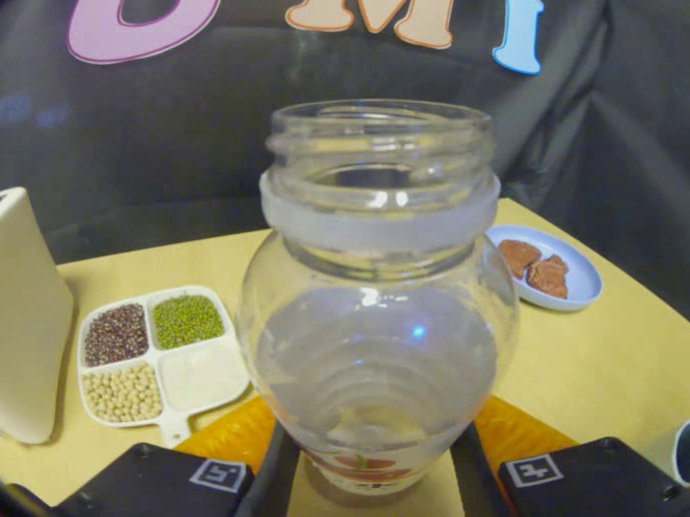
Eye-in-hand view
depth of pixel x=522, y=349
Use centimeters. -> 29.7 cm.
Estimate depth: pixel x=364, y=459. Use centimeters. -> 7.9 cm.
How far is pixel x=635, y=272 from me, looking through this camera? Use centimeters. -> 73.6 cm.
